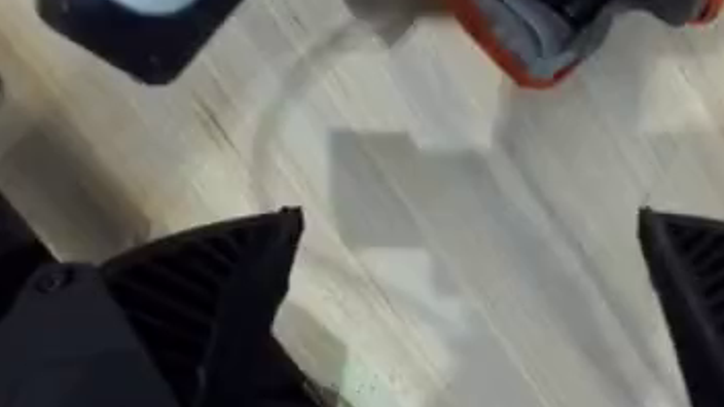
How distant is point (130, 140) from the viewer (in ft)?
1.241

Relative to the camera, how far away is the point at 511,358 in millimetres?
385

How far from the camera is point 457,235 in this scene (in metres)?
0.366

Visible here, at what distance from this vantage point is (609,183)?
13.53 inches

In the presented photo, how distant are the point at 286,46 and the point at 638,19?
0.159 m

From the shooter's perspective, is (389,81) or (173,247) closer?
(173,247)

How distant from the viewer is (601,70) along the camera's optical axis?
1.070ft

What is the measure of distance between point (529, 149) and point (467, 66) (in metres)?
0.048

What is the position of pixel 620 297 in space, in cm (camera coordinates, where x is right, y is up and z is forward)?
(12.8, -4.7, 36.2)

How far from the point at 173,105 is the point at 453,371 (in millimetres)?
192

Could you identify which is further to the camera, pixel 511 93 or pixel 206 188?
pixel 206 188

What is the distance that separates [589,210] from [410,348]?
11.7cm

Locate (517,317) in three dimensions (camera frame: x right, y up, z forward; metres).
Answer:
(0.079, -0.058, 0.376)

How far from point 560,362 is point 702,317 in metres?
0.256

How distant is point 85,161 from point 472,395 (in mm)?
226

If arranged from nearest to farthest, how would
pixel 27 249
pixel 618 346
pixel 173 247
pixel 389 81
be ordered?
pixel 173 247 < pixel 389 81 < pixel 618 346 < pixel 27 249

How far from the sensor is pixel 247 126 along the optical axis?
0.365 m

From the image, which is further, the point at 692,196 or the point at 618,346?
the point at 618,346

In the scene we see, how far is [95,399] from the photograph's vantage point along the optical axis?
12.1 cm

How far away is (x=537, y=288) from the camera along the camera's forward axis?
36.9 centimetres

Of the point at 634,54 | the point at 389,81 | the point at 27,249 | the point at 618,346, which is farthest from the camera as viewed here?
the point at 27,249

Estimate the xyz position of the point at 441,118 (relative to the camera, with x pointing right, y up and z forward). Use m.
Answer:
(0.037, 0.040, 0.347)

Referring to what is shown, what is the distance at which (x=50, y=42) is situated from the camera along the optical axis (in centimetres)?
36.7
